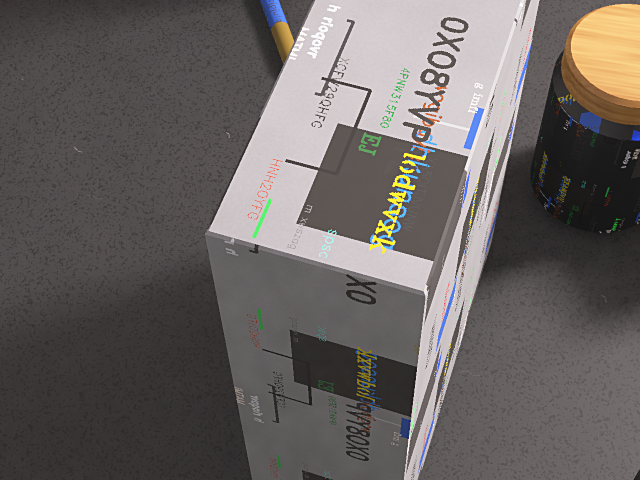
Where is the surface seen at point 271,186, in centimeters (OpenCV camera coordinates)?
(-1.2, -1.4, 29.4)

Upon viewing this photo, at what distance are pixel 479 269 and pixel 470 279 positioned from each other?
4.9cm

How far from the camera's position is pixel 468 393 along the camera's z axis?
49.6 cm

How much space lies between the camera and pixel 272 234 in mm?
286

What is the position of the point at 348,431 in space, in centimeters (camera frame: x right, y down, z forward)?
(0.9, 6.1, 36.2)

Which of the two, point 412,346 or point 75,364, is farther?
point 75,364

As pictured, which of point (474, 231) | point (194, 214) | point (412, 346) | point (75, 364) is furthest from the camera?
point (194, 214)

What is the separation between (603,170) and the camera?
1.614 ft

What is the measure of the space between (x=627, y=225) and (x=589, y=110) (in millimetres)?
81

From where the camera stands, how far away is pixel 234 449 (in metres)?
0.484

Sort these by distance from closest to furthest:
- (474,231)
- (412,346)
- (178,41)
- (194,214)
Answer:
(412,346) → (474,231) → (194,214) → (178,41)

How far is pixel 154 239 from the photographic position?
0.541 m

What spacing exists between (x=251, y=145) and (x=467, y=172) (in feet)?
0.187

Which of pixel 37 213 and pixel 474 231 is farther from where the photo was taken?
pixel 37 213

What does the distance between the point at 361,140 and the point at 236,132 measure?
28.0cm

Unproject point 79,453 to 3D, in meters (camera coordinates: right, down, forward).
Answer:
(-0.102, 0.090, 0.484)

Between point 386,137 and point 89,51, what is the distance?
1.122 feet

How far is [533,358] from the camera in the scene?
504 millimetres

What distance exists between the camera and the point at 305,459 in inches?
15.59

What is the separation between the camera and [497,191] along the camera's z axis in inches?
18.37

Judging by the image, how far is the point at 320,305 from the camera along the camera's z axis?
298 mm

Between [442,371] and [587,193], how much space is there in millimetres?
128

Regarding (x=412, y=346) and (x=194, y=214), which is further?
(x=194, y=214)
